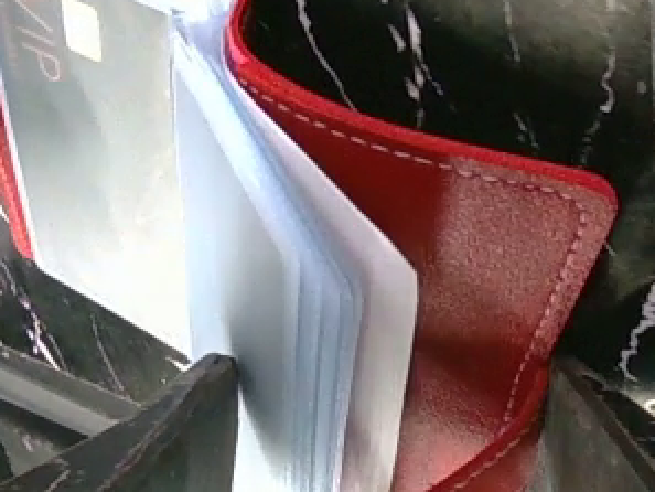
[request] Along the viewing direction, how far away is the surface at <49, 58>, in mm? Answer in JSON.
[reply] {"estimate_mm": 180}
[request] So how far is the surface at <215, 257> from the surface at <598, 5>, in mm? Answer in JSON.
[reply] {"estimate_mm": 82}
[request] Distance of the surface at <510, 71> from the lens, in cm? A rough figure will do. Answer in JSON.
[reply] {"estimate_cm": 13}
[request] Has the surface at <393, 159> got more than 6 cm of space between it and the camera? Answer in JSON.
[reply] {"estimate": true}
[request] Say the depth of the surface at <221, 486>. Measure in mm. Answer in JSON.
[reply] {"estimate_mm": 131}
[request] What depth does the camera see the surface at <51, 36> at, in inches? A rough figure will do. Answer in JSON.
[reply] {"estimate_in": 7}
